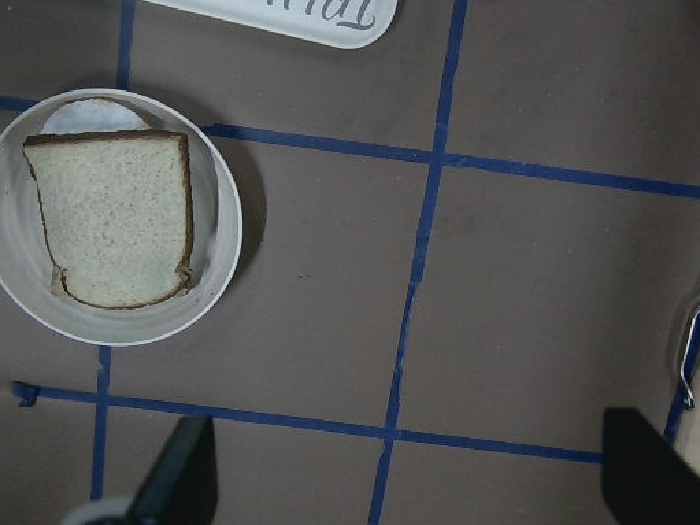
**Question:** Are my fingertips within 50 cm of the bread @ x=115, y=203? Reply YES or NO.
**Answer:** YES

**Question:** Vertically, in the gripper's view, how far is the plate @ x=8, y=217 from the jaws' center line? (Unit: cm) Just the number. Positive means down.
**Answer:** -0.4

**Question:** Give me the side offset to the plate @ x=8, y=217, measured from the fingertips. (Unit: cm) Just the number. Positive means right.
**Answer:** -28.4

**Question:** Depth reading at the plate @ x=8, y=217? (Unit: cm) Just the number.
**Answer:** 49.5

